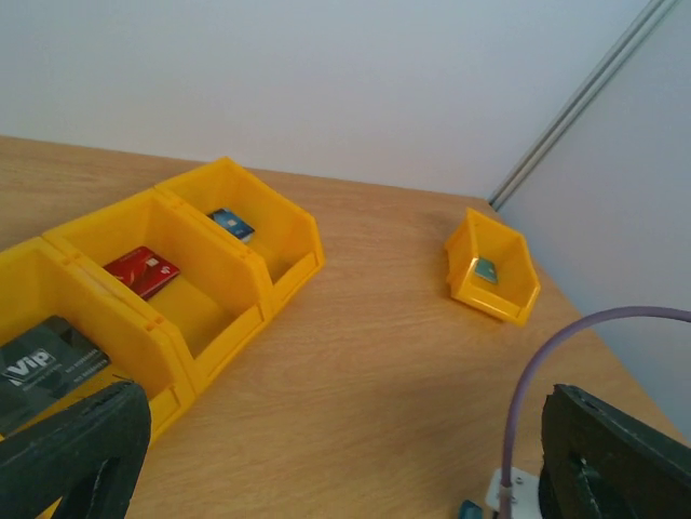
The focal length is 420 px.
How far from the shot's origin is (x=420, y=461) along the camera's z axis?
1.428 ft

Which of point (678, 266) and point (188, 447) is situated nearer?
point (188, 447)

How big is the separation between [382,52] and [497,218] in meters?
0.48

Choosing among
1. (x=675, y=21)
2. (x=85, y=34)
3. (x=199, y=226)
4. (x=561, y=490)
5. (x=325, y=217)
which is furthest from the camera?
(x=675, y=21)

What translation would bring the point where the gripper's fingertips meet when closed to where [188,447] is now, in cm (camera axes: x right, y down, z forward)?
(-12.9, 12.6, 25.6)

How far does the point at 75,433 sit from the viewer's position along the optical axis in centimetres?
7.1

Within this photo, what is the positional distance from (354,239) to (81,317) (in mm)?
395

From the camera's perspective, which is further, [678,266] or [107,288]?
[678,266]

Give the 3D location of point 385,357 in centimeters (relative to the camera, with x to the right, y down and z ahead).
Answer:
(5.3, 12.2, 51.4)

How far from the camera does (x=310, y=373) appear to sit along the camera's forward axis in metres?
0.45

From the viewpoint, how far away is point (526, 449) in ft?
1.66

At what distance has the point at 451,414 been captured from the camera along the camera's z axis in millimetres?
495

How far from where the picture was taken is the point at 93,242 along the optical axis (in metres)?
0.39

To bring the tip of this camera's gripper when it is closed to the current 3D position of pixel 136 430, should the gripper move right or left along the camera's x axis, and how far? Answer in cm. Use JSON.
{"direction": "left", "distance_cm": 4.5}

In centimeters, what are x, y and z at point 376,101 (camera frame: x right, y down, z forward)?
(5.4, -24.6, 67.0)

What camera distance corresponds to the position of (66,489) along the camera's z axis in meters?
0.07

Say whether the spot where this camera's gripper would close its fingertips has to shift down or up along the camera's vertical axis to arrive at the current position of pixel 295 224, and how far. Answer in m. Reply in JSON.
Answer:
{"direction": "up", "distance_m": 0.073}

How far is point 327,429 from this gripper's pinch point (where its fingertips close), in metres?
0.35

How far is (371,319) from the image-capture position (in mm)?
548

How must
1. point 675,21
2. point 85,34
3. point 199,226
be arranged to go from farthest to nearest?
point 675,21, point 85,34, point 199,226

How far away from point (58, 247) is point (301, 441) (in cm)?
27.0

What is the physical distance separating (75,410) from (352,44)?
0.60m

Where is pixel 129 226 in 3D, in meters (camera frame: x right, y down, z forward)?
(-0.213, -0.030, 0.420)

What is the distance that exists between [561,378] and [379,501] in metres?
0.39

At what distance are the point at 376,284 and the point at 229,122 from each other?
312 millimetres

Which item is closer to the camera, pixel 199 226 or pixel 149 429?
pixel 149 429

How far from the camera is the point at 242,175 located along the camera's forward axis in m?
0.52
